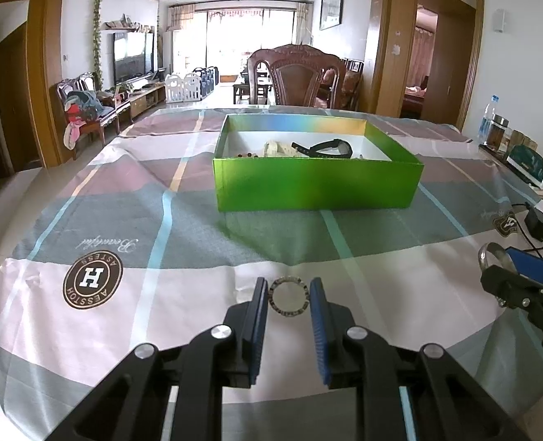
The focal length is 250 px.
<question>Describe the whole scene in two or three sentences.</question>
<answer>A black two-fingered gripper is over a table covered with a striped, plaid-like cloth in grey, white, pink and blue. A bright green open box with a few items inside sits on the table, and part of another gripper shows at the right. Behind the table are wooden chairs, a television and a bright window with curtains.</answer>
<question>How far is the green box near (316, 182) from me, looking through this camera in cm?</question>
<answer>The depth of the green box near (316, 182) is 29.5 centimeters.</answer>
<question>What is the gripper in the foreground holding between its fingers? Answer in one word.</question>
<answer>Ring</answer>
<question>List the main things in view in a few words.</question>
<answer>Green box, tablecloth, grippers, beaded ring, chairs, television, bottle</answer>
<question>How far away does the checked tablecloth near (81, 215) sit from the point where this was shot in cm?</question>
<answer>The depth of the checked tablecloth near (81, 215) is 29.9 centimeters.</answer>
